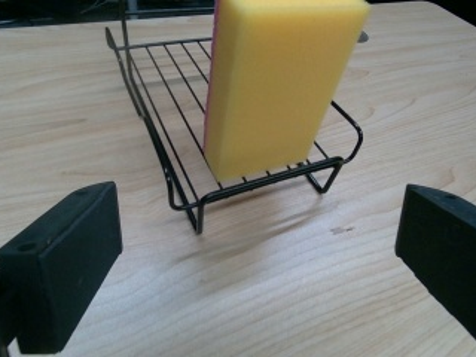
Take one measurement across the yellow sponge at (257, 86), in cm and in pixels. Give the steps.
True size ~ 6.9 cm
Edges: (210, 82), (331, 93)
Apparent size = sqrt((331 - 210)**2 + (93 - 82)**2) = 121 px
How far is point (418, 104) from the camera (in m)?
0.362
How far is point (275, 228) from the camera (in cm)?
23.5
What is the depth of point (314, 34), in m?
0.150
